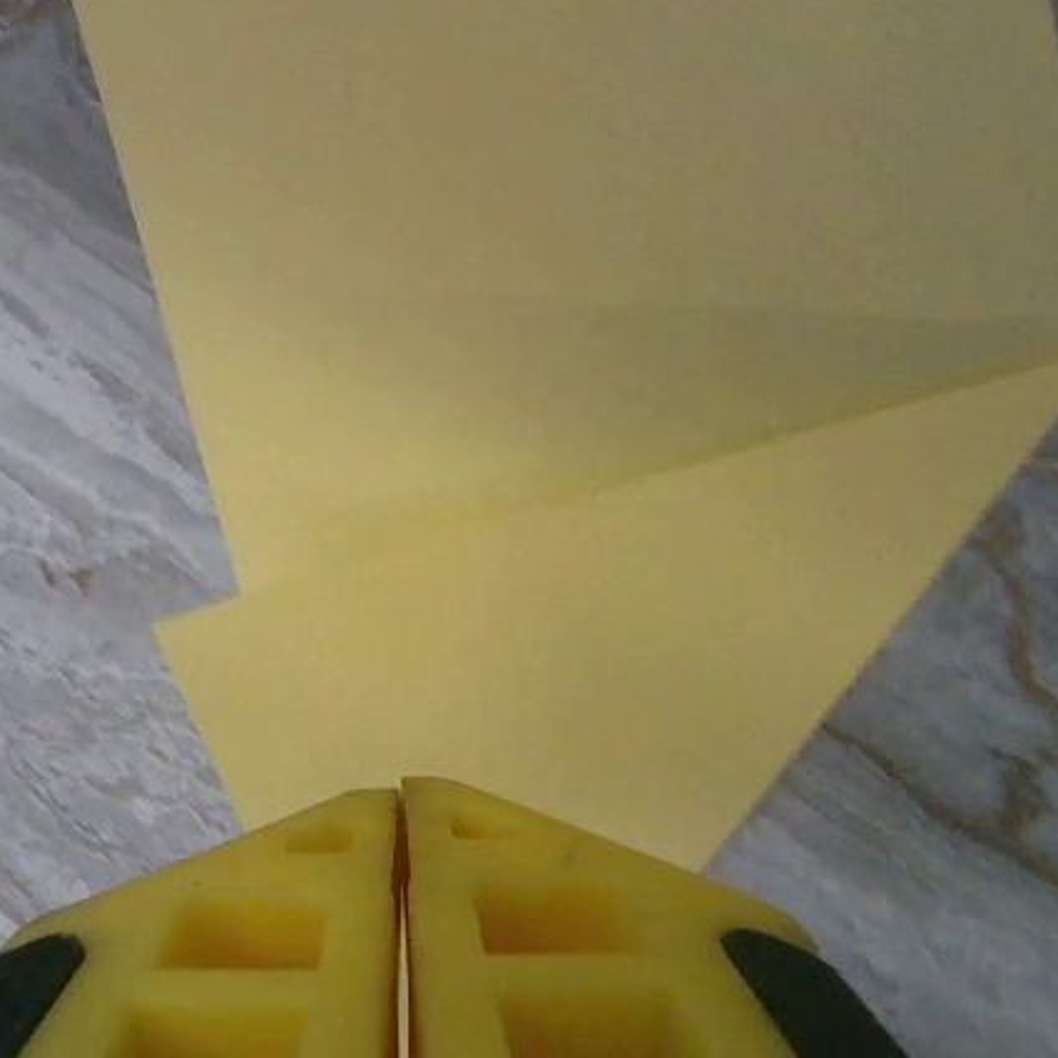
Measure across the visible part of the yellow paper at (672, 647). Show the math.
Actual size ~ 4.2 cm
Opposite edges: (628, 486), (724, 834)
Apparent size = sqrt((724 - 628)**2 + (834 - 486)**2) = 361 px
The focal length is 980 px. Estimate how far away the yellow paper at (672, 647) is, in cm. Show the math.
Depth = focal length * actual size / apparent size = 980 * 4.2 / 361 = 11.4 cm
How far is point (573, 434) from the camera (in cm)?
11.3
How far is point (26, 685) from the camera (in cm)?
16.7
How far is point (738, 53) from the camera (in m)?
0.101
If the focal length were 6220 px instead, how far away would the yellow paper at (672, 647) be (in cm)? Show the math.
Depth = focal length * actual size / apparent size = 6220 * 4.2 / 361 = 72.4 cm
